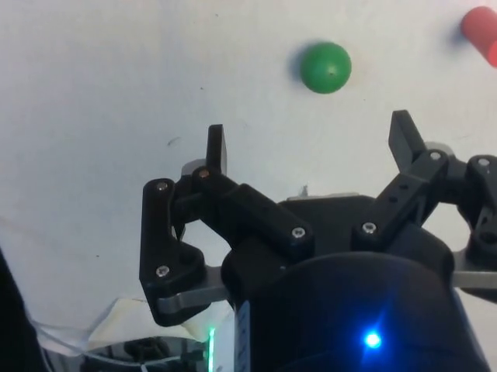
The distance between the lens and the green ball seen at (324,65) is 400 mm.
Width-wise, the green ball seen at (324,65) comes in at 43 mm.
